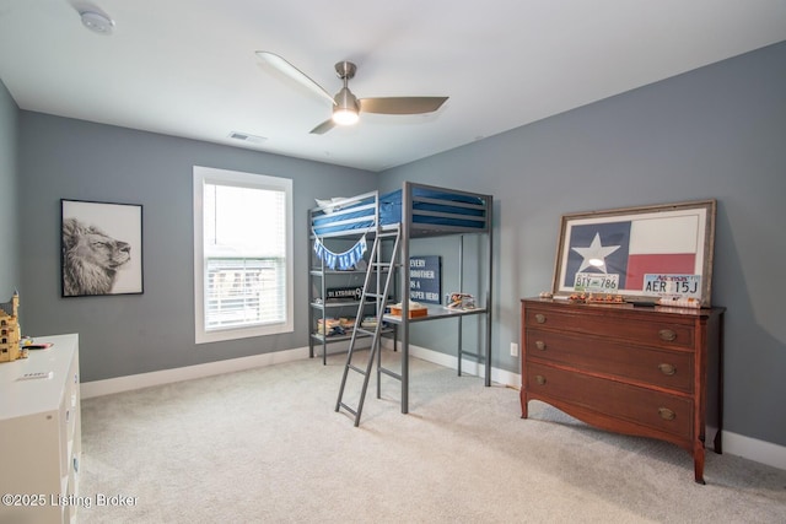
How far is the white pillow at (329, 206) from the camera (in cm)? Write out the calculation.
Opposite edges: (315, 201), (345, 199)
Physical size ≈ 35.2 cm
Size in the image = √((345 − 315)² + (201 − 199)²) = 30 px
Focal length ≈ 360 px
Depth = focal length × physical size ÷ size in the image = 360 × 35.2 ÷ 30 = 422.4 cm
